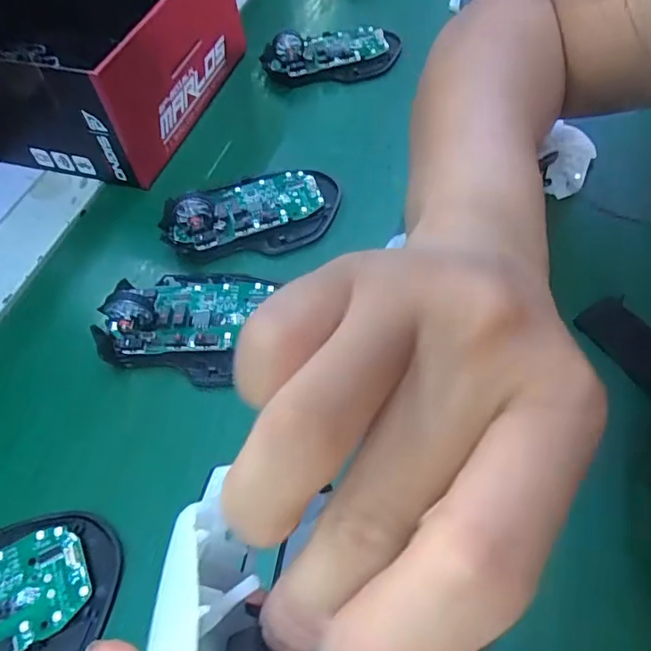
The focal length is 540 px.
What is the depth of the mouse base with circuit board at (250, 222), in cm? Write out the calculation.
Endpoints: (161, 236), (341, 196)
Physical size ≈ 12.1 cm
Size in the image = √((341 − 161)² + (236 − 196)²) = 184 px
Depth = focal length × physical size / size in the image = 540 × 12.1 / 184 = 35.5 cm
